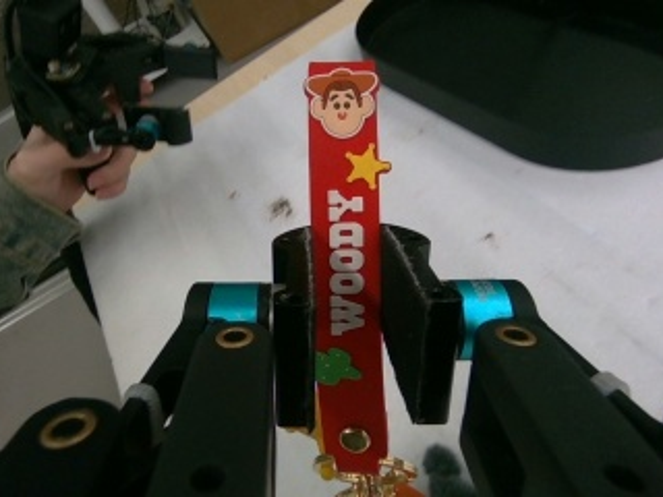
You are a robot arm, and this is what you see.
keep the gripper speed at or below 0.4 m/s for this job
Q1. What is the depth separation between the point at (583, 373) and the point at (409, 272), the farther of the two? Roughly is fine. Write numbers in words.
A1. two centimetres

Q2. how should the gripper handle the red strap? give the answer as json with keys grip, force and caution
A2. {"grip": "pinch the flat strap from both sides", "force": "gentle but firm", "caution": "avoid scraping the raised decorations or snagging the metal hardware"}

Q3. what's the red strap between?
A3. the two black gripper jaws

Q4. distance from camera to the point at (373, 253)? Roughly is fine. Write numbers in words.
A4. ten centimetres

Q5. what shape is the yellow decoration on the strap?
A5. a star

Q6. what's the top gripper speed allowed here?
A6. the gripper speed limit is 0.4 m/s.

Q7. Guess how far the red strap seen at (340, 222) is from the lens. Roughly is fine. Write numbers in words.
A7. ten centimetres

